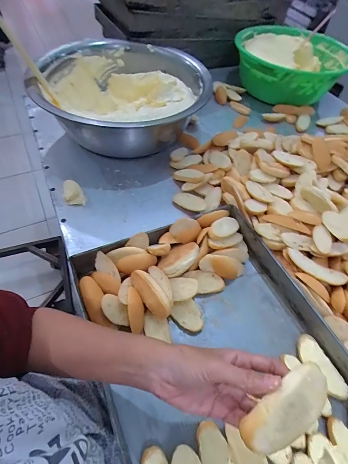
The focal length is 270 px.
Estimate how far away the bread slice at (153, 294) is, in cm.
47.1
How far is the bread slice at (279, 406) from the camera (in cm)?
23.8
